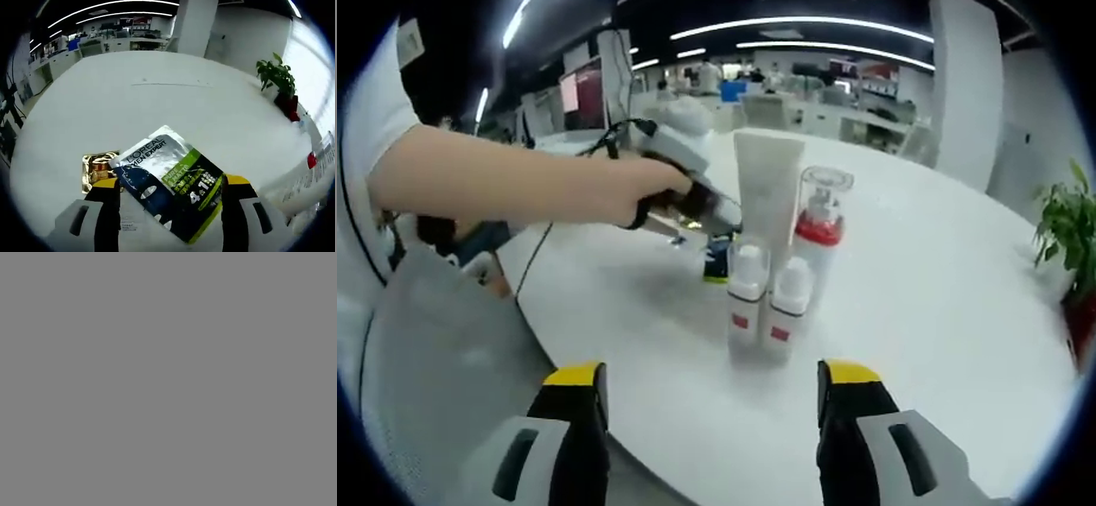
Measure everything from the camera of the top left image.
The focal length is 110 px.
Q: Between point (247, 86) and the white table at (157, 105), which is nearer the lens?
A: The white table at (157, 105) is closest.
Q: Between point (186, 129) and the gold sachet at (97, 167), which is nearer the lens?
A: The gold sachet at (97, 167) is closest.
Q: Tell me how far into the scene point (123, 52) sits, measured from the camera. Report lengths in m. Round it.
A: I'd estimate 0.61 meters.
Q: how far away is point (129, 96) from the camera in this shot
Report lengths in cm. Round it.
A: About 25 centimeters.
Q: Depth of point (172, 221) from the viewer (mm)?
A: Close to 98 millimeters.
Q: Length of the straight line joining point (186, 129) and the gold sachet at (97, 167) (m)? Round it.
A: They're about 0.17 meters apart.
